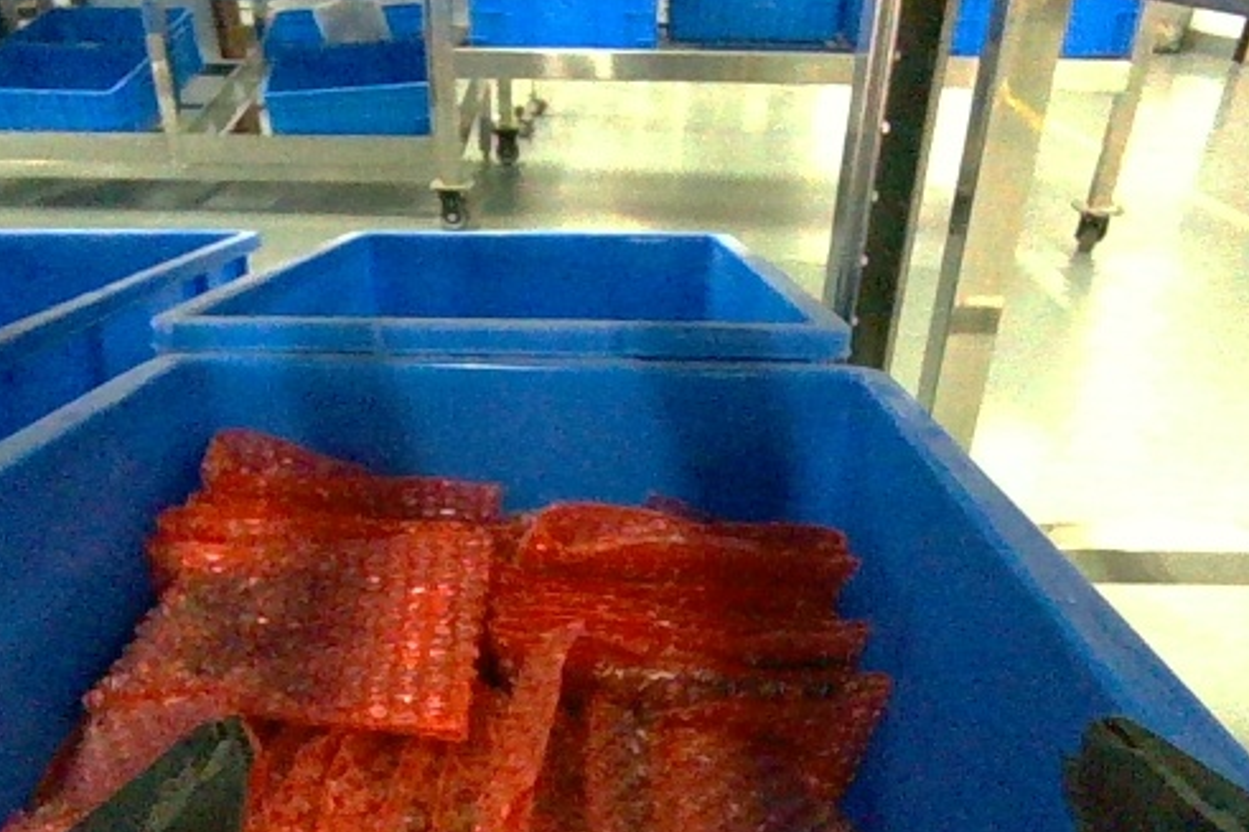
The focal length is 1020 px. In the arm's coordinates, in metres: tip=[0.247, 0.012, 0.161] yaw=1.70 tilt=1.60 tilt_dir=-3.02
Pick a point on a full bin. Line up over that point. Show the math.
Full bin: pixel (950, 548)
Going straight down, the gripper lands: below the picture
Offset right in the picture ≈ 0.116 m
Offset up in the picture ≈ 0.211 m
Picture right, in the arm's axes = (cos(yaw), sin(yaw)) = (cos(1.70), sin(1.70)) = (-0.129, 0.992)
Picture up, in the arm's axes = (-sin(yaw), cos(yaw)) = (-0.992, -0.129)
Move = offset right × picture right + offset up × picture up = 0.116 × (-0.129, 0.992) + 0.211 × (-0.992, -0.129) = (-0.224, 0.088) m
New position = tip + move = (0.247, 0.012) + (-0.224, 0.088) = (0.023, 0.100) m
Distance to move = √((-0.224)² + 0.088²) = 0.241 m
Lined up already (within 0.02 m)? 0.241 ≥ 0.02, so no
